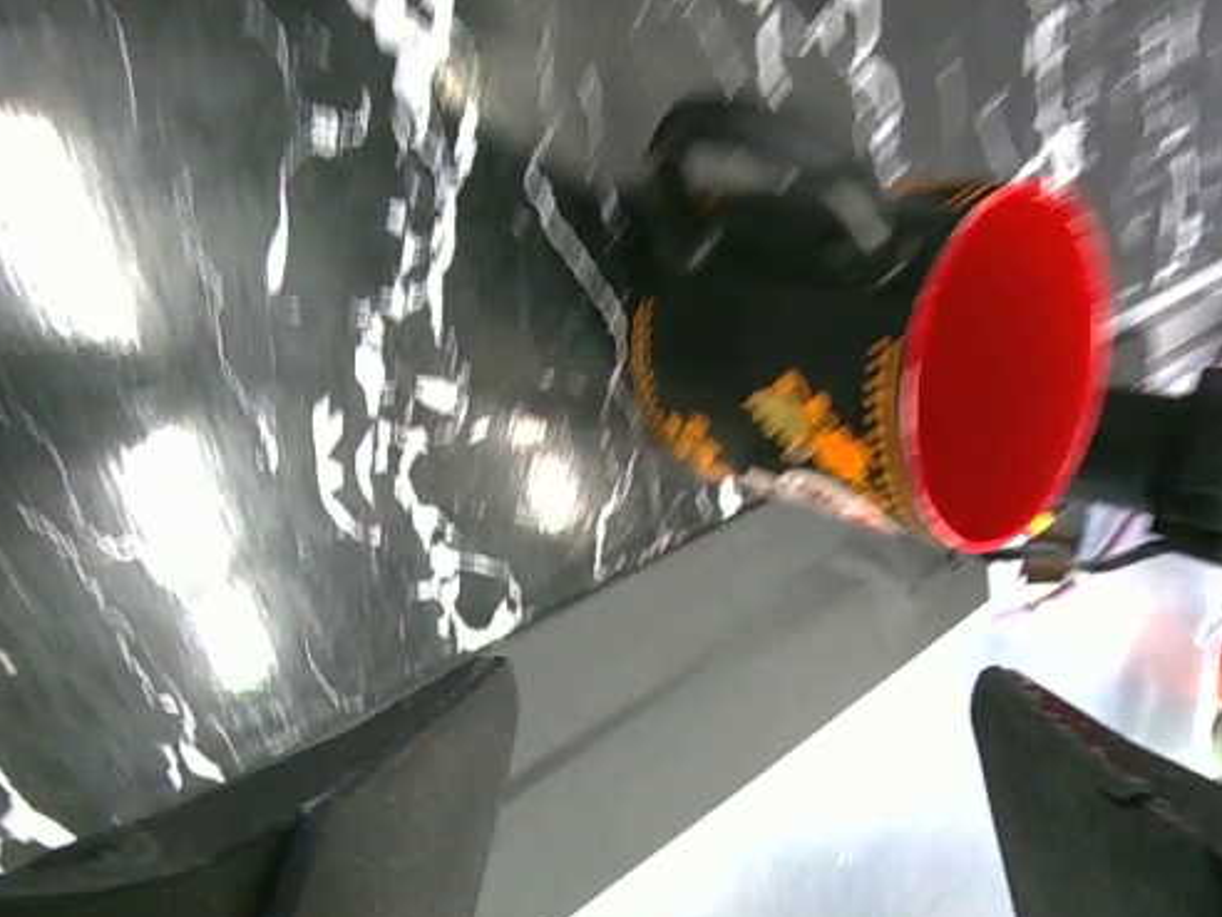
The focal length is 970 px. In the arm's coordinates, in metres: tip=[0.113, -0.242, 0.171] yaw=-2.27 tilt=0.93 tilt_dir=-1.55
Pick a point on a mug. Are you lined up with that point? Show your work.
Mug: at (1002, 369)
Going straight down, the gripper lands at: (318, 502)
Offset right in the image: about 0.195 m
Offset up in the image: about 0.029 m
Image right, in the arm's axes = (cos(yaw), sin(yaw)) = (cos(-2.27), sin(-2.27)) = (-0.644, -0.765)
Image up, in the arm's axes = (-sin(yaw), cos(yaw)) = (0.765, -0.644)
Move = offset right * image right + offset up * image up = 0.195 * (-0.644, -0.765) + 0.029 * (0.765, -0.644) = (-0.103, -0.168) m
Goal = tip + move = (0.113, -0.242) + (-0.103, -0.168) = (0.010, -0.410) m
Distance to move = sqrt((-0.103)^2 + (-0.168)^2) = 0.197 m
Lined up (within 0.02 m)? 0.197 >= 0.02, so no
